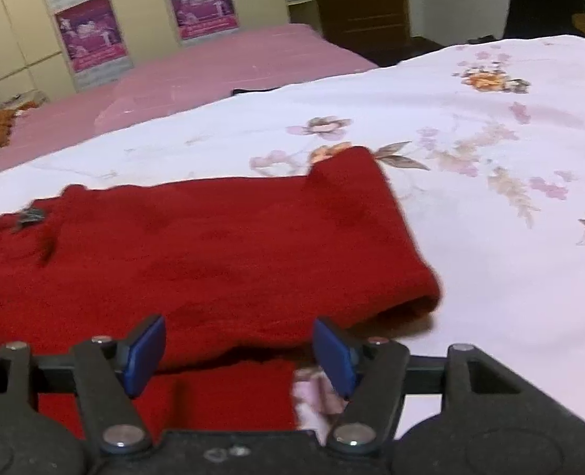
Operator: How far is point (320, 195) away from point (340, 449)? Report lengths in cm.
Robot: 20.7
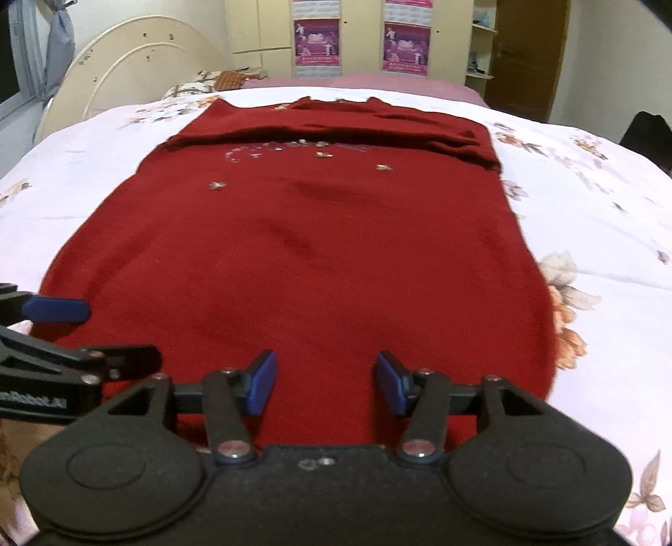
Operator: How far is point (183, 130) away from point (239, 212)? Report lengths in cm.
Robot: 24.2
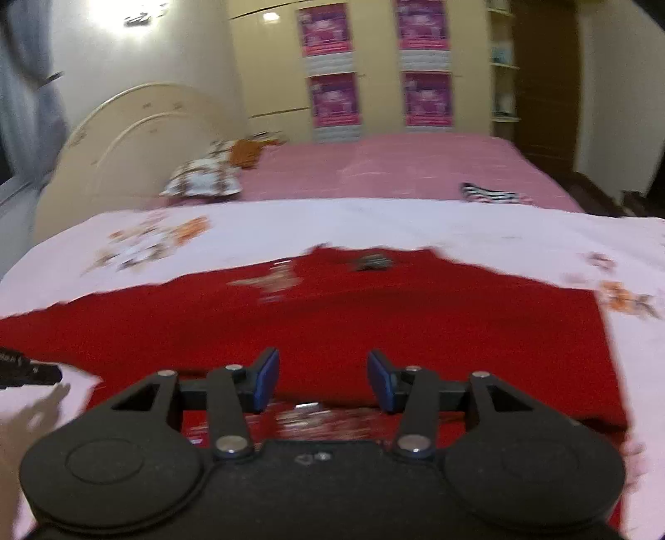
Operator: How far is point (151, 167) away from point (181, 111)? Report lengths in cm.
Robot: 44.1
